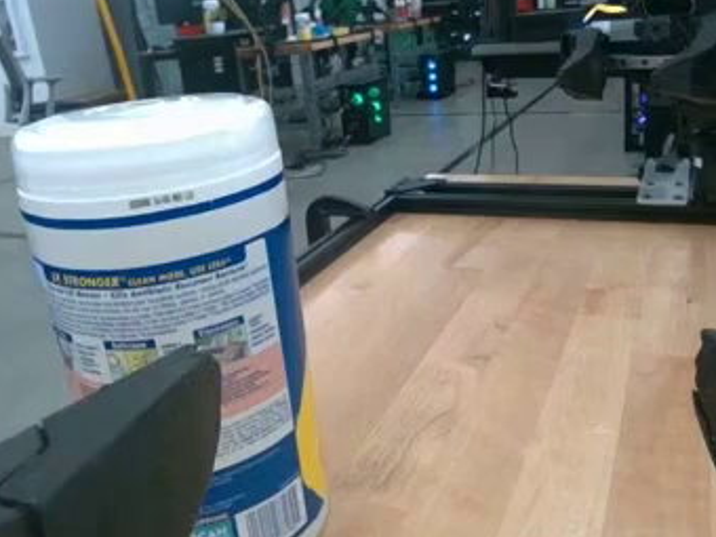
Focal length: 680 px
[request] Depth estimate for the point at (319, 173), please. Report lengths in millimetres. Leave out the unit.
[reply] 4503
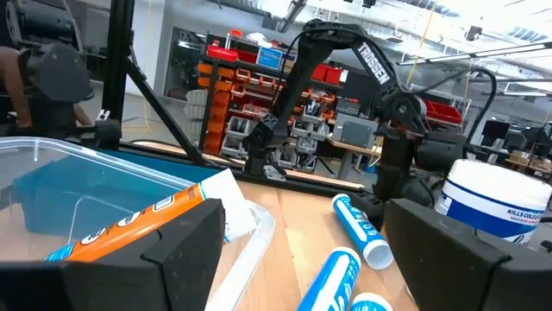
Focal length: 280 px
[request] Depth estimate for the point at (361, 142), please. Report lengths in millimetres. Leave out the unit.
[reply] 2354
